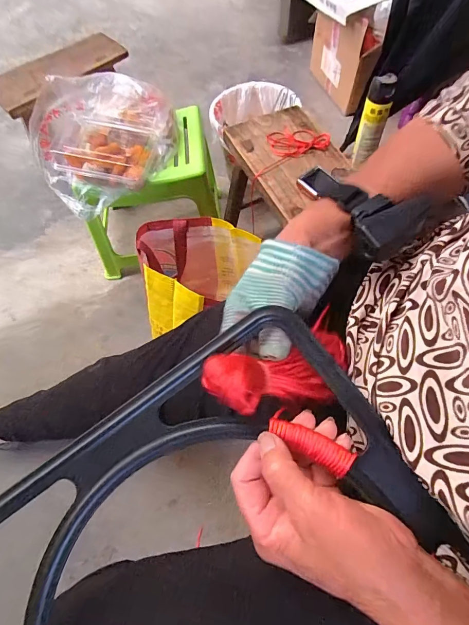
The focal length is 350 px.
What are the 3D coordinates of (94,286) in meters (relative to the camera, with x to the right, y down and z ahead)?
(-0.364, -0.068, 0.912)

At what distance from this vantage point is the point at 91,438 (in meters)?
0.25

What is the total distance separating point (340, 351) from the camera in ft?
0.95

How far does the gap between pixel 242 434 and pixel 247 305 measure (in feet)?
0.34

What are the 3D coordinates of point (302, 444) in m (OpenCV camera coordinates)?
(0.049, 0.094, 0.249)

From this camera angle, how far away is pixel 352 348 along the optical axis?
29.3 centimetres

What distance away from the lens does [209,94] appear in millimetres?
1241

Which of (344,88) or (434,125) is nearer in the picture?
(434,125)

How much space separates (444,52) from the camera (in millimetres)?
841

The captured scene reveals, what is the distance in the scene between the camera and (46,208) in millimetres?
1060

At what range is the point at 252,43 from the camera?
1345mm

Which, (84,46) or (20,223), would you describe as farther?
(20,223)

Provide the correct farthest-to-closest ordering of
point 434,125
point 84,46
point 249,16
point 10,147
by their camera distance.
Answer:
point 249,16, point 10,147, point 84,46, point 434,125

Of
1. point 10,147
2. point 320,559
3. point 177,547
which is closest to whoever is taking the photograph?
point 320,559

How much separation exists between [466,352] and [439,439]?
5.6 centimetres

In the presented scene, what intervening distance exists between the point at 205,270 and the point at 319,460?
56.7 centimetres

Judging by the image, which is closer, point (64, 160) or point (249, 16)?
point (64, 160)

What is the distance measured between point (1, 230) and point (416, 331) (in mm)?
1134

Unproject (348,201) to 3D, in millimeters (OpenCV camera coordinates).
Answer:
(102, -99, 312)

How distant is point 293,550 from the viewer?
8.25 inches

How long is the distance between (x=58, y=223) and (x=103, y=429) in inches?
37.35

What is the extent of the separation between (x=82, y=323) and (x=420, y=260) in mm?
780

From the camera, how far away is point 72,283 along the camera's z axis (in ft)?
3.01
